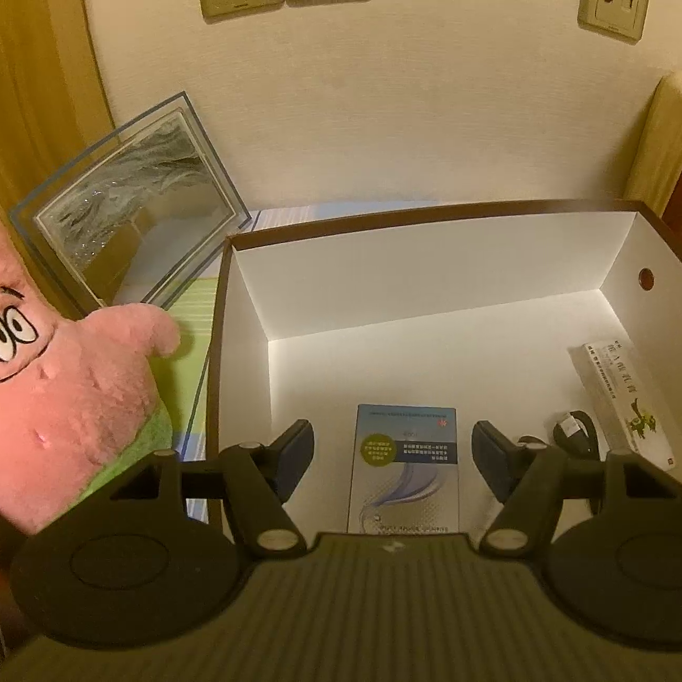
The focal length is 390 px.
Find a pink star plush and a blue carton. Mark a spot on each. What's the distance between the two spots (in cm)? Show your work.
Pink star plush: pixel (63, 378), depth ≈ 15.9 cm
Blue carton: pixel (404, 467), depth ≈ 22.6 cm
Difference in the image plane ≈ 19.8 cm
Depth difference = 22.6 - 15.9 = 6.7 cm
Distance = √(difference in the image plane² + depth difference²) = √(19.8² + 6.7²) = 20.9 cm
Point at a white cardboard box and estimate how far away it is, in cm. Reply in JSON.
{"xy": [430, 273], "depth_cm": 30.2}
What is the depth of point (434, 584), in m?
0.05
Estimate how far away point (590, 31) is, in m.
0.28
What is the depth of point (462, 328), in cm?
33.9
